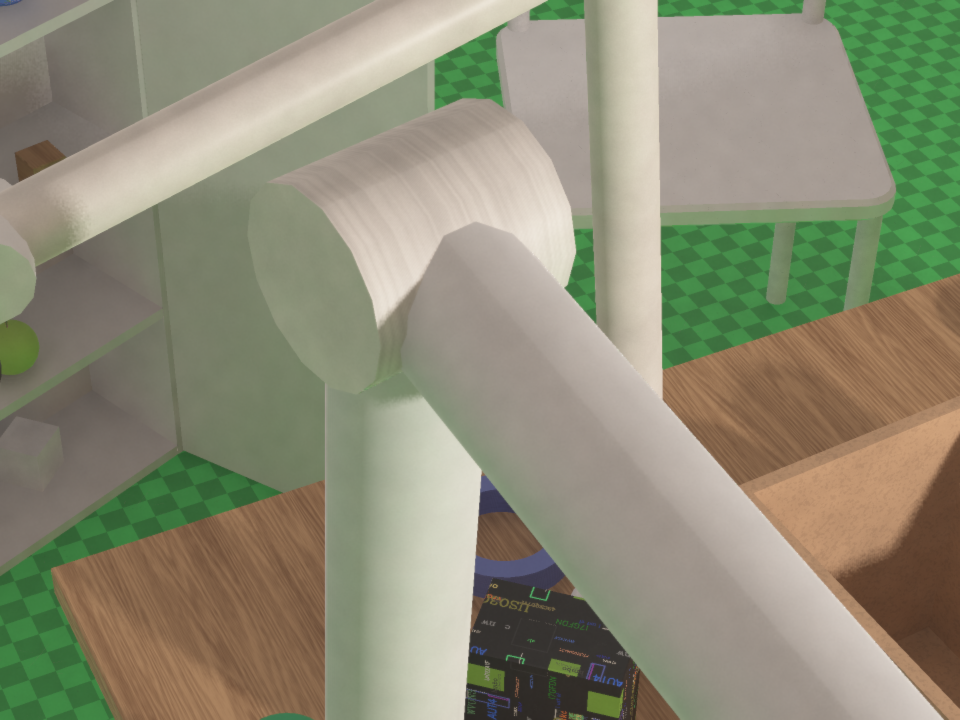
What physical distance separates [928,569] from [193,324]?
1327mm

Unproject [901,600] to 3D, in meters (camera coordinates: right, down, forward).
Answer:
(0.296, 0.169, 1.508)

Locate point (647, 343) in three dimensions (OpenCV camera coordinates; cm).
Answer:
(10.5, -1.0, 134.0)

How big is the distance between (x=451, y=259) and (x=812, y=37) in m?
1.970

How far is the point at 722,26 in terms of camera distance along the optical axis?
274.5cm

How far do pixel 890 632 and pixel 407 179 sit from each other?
0.794 metres

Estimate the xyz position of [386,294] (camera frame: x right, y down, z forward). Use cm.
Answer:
(-3.6, -2.5, 83.3)

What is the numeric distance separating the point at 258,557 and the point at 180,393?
3.790 ft

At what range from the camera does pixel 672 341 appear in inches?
117.42

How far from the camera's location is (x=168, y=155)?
3.570 ft

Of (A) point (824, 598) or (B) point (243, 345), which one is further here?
(B) point (243, 345)

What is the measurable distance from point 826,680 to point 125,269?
201.3 centimetres

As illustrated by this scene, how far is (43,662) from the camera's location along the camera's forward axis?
2.516 meters

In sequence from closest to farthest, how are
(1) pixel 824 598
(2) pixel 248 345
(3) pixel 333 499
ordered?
1. (1) pixel 824 598
2. (3) pixel 333 499
3. (2) pixel 248 345

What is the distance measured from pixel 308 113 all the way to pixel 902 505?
54.3 centimetres

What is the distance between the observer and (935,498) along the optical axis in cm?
145.3

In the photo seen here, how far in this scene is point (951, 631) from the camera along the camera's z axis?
5.002ft

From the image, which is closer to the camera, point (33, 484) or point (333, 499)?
point (333, 499)

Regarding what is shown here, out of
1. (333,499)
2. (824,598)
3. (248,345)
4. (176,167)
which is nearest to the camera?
(824,598)

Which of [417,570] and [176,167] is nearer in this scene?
[417,570]

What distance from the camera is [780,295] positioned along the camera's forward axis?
3038mm

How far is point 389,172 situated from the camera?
0.852 metres

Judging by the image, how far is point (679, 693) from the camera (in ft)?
2.487
